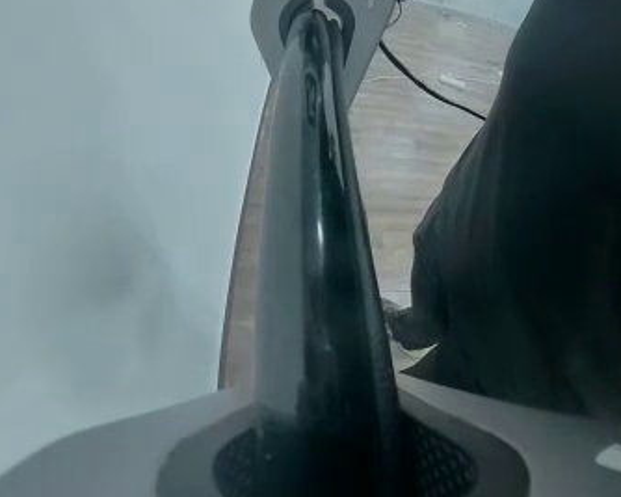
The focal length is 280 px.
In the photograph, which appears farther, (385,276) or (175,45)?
(385,276)

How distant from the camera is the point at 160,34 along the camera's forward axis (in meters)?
0.439

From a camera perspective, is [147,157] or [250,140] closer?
[147,157]

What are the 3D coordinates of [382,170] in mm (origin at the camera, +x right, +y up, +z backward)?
(364, 402, -1376)

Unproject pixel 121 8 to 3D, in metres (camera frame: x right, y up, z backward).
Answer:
(-0.303, 0.365, -0.310)

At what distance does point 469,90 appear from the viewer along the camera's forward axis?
1.931 metres

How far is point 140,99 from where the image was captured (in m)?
0.426

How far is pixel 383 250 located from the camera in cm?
115.1

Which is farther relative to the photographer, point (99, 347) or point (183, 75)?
point (183, 75)

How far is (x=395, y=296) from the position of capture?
1.059 meters

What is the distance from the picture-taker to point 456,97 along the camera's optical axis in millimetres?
1833

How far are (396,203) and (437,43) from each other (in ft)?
8.188

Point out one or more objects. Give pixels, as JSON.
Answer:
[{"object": "bar", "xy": [322, 328]}]

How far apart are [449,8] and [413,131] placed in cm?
385.8

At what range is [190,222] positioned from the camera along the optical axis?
2.170 ft

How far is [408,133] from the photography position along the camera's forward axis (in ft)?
5.086

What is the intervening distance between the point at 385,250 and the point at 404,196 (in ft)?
1.085

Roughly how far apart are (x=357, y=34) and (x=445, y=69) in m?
2.670
